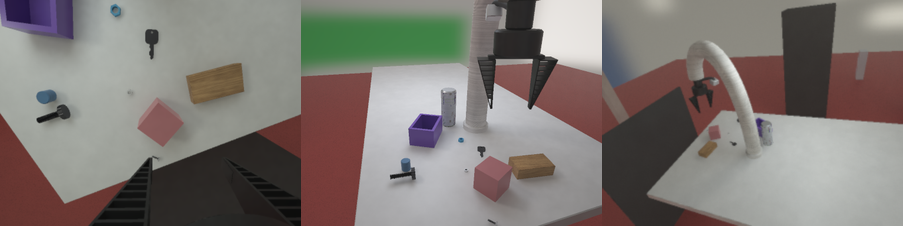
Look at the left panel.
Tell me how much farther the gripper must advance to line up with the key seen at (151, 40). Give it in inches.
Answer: 8 inches
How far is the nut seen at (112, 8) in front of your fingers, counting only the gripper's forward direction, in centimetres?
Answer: 19 centimetres
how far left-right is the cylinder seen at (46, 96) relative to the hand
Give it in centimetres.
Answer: Left 23 centimetres
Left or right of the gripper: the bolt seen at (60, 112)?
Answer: Left
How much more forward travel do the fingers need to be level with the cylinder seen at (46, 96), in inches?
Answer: 6 inches
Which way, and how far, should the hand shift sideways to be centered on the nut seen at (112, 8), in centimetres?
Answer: Left 10 centimetres
